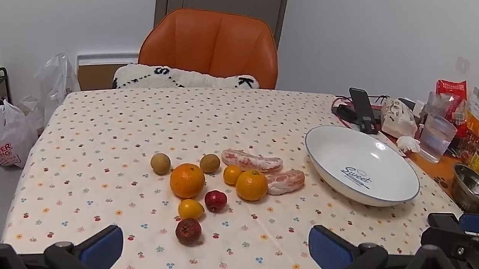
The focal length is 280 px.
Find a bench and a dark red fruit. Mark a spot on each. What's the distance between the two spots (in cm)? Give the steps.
Bench: pixel (87, 143), depth ≈ 40.4 cm
Dark red fruit: pixel (188, 230), depth ≈ 27.2 cm
Difference in the image plane ≈ 19.7 cm
Depth difference = 40.4 - 27.2 = 13.2 cm
Straight-line distance = sqrt(difference in the image plane^2 + depth difference^2) = sqrt(19.7^2 + 13.2^2) = 23.7 cm
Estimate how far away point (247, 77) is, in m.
0.886
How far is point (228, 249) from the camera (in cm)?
28.4
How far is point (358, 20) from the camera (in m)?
1.175
